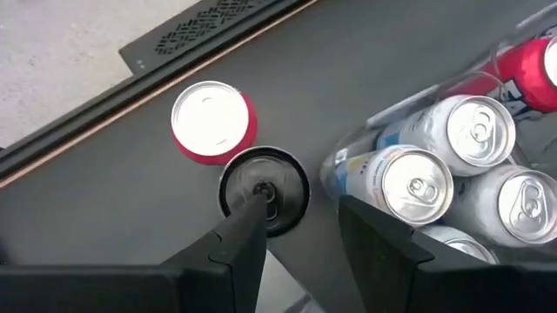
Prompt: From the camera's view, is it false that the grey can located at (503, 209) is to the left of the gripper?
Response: Yes.

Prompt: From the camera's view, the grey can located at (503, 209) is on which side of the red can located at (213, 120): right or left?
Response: Right.

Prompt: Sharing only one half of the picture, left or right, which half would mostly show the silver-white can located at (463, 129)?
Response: Right.

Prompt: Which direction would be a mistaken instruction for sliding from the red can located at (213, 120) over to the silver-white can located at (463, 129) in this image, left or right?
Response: Left.

